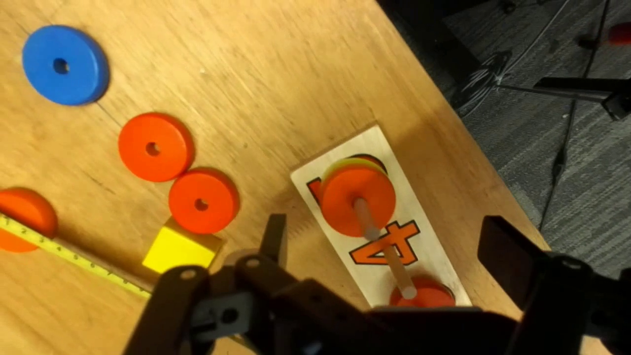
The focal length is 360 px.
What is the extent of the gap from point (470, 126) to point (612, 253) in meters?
0.686

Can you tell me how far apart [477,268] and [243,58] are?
0.182 m

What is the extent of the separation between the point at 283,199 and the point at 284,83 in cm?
6.4

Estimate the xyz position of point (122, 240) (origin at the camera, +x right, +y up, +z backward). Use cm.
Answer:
(-11.4, -3.6, -21.3)

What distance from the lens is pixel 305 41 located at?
181mm

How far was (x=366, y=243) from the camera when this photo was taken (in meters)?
0.202

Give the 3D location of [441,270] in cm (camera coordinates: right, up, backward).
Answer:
(7.1, -5.2, -20.7)

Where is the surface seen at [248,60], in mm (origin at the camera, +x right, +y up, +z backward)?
(-35, 60, -184)

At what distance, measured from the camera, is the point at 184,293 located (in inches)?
3.88

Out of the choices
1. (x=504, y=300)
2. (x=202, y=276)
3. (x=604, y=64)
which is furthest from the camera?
(x=604, y=64)

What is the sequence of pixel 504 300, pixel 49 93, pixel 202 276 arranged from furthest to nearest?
pixel 504 300
pixel 49 93
pixel 202 276

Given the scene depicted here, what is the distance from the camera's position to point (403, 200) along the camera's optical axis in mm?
195

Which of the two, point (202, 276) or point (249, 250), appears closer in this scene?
point (202, 276)

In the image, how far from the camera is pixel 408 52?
184 mm

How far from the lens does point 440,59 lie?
1.001 meters

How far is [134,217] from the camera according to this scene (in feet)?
0.684

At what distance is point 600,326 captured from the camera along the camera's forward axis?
0.114 metres

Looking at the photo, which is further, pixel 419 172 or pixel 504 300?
pixel 504 300

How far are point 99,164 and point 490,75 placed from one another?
0.583m

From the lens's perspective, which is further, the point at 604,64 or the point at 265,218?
the point at 604,64

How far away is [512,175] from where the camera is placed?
3.682 ft

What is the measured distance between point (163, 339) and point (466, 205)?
0.176 metres

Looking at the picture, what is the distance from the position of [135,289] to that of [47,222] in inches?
2.39
